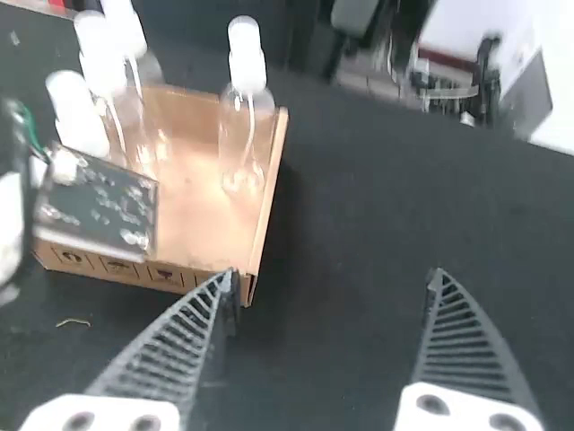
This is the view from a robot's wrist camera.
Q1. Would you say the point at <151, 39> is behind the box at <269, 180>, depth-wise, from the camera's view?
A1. Yes

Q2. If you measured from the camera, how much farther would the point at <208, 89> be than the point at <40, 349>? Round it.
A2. Around 14 cm

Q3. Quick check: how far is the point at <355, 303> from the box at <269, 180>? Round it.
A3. Around 11 cm

